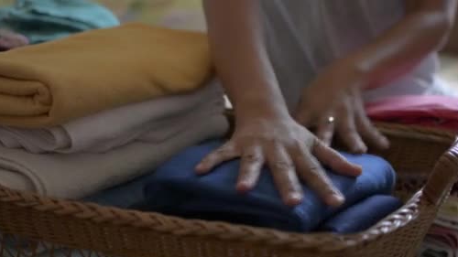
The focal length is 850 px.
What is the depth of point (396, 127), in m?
1.271
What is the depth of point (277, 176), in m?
1.020
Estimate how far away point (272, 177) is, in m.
1.026
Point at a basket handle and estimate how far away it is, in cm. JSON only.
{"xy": [450, 167], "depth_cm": 98.7}
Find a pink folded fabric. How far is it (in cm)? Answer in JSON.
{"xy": [428, 111], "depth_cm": 126.3}
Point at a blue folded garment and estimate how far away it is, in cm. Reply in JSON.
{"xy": [256, 202], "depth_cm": 99.7}
